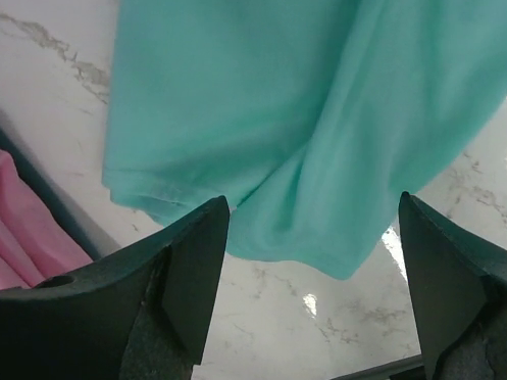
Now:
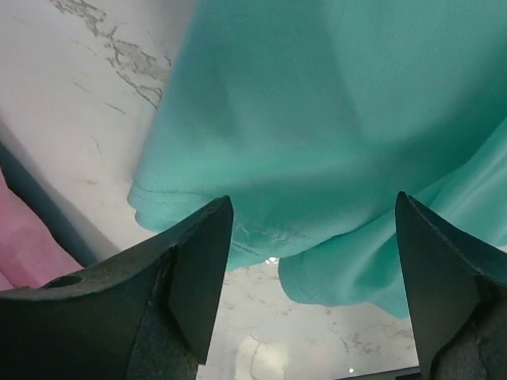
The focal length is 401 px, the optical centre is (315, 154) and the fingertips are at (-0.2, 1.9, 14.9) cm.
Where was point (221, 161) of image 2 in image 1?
[161, 142]
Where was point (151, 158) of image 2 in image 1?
[111, 144]
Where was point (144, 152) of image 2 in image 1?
[107, 141]
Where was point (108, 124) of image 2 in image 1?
[82, 124]
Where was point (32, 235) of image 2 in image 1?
[36, 212]
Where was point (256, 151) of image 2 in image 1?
[183, 130]
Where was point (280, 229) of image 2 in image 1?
[204, 187]
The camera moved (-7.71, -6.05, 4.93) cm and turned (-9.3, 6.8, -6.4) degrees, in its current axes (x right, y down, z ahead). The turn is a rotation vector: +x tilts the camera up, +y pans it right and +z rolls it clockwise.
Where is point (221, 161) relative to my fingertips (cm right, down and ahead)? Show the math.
Same point in image 1: (161, 142)
Lens distortion: small
With the camera's turn undone = (161, 142) rotated by (9.3, -6.8, 6.4) degrees = (106, 52)
Shift in x = 106 − 221 = -115 px
Pixels from centre = 106 − 315 = -209 px
Depth = (focal length × move right − pixels from centre × move ahead) ÷ shift = (401 × (-7.71) − (-209) × 4.93) ÷ (-115) = (-3091.71 − (-1030.37)) ÷ (-115) = -2061.34 ÷ (-115) = 17.9 cm
Right of the camera = (x − centre x) × depth ÷ focal length = (221 − 315) × 17.9 ÷ 401 = -4.2 cm
Down from the camera = (y − centre y) × depth ÷ focal length = (161 − 154) × 17.9 ÷ 401 = 0.3 cm
Offset = (right, down, depth) − fingertips = (-4.2, 0.3, 17.9) − (-0.2, 1.9, 14.9) = (-4.0, -1.6, 3.0) cm
Would the fingertips close on that exact spot? no
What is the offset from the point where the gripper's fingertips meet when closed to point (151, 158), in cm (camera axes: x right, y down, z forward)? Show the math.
Same point in image 1: (111, 144)
Lens distortion: small
With the camera's turn undone = (111, 144) rotated by (9.3, -6.8, 6.4) degrees = (48, 47)
Shift in y = 47 − 158 = -111 px
Pixels from centre = 47 − 154 = -107 px
Depth = (focal length × move down − pixels from centre × move ahead) ÷ shift = (401 × (-6.05) − (-107) × 4.93) ÷ (-111) = (-2426.05 − (-527.51)) ÷ (-111) = -1898.54 ÷ (-111) = 17.1 cm
Right of the camera = (x − centre x) × depth ÷ focal length = (151 − 315) × 17.1 ÷ 401 = -7.0 cm
Down from the camera = (y − centre y) × depth ÷ focal length = (158 − 154) × 17.1 ÷ 401 = 0.2 cm
Offset = (right, down, depth) − fingertips = (-7.0, 0.2, 17.1) − (-0.2, 1.9, 14.9) = (-6.8, -1.7, 2.2) cm
Would the fingertips close on that exact spot? no
